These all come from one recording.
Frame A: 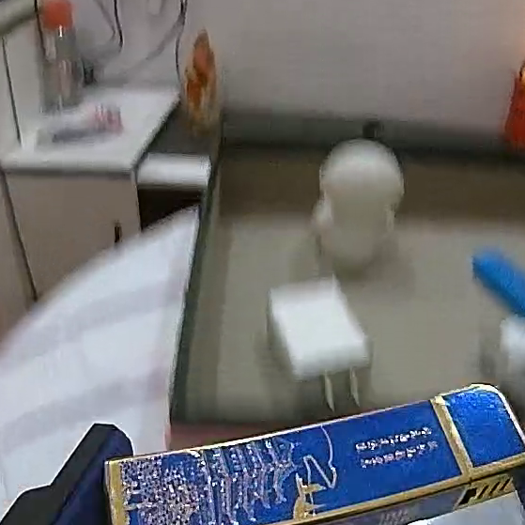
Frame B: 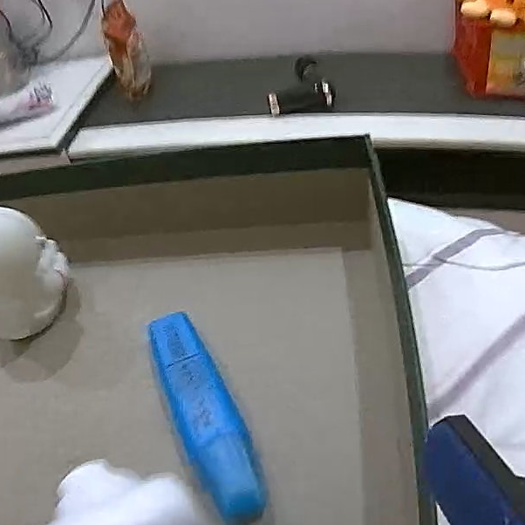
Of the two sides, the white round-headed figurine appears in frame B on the left.
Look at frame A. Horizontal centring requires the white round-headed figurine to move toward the left.
